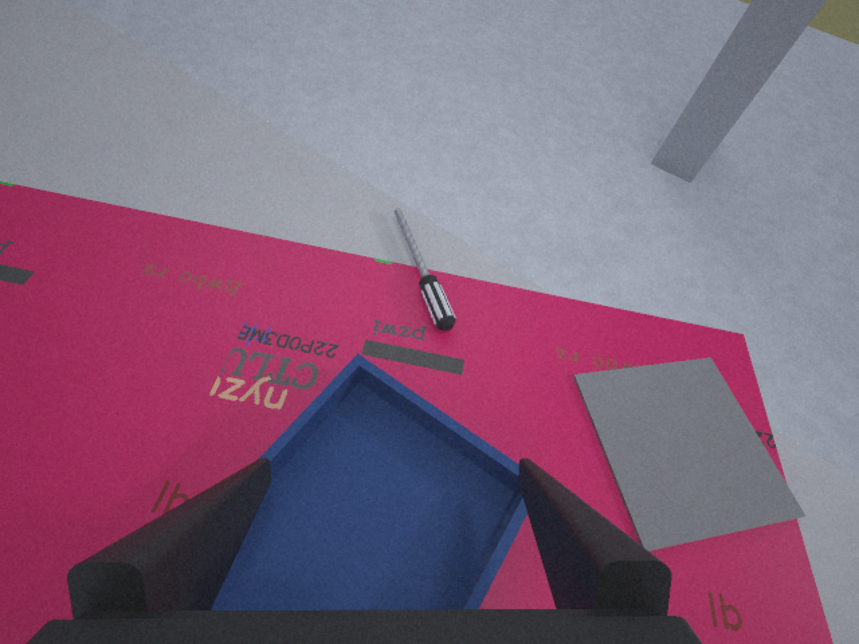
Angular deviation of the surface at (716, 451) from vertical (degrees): 90 degrees
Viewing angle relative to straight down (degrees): 34 degrees
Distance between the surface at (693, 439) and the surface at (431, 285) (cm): 19.0 cm
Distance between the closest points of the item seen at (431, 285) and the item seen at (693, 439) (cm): 8.4 cm
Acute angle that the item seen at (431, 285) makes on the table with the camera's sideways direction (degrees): 71 degrees
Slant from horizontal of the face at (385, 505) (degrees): 0 degrees
